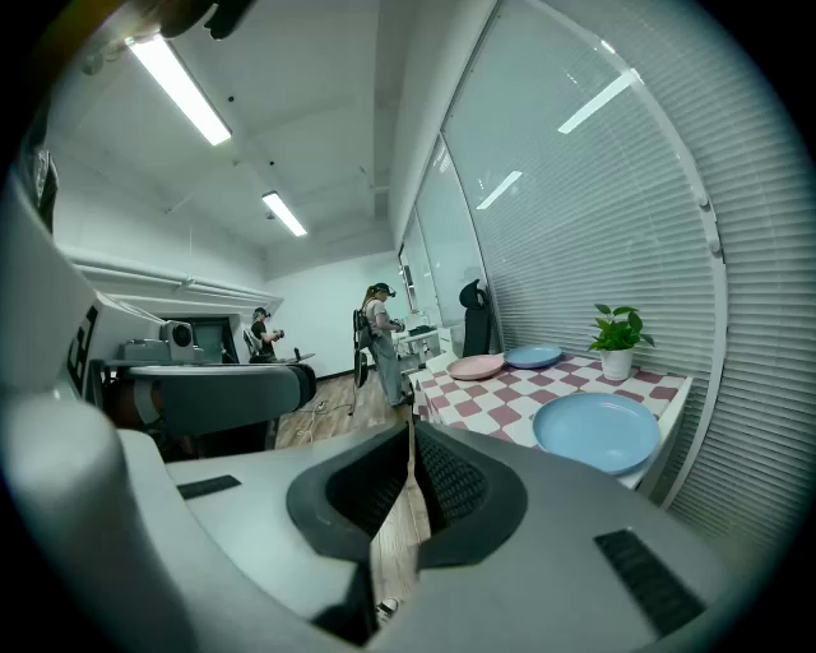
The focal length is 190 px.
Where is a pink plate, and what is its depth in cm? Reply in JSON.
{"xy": [472, 367], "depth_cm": 83.2}
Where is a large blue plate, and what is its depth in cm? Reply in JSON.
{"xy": [528, 357], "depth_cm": 77.2}
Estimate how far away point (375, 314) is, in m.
2.16
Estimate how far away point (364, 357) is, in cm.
224.2
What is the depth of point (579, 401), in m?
0.35
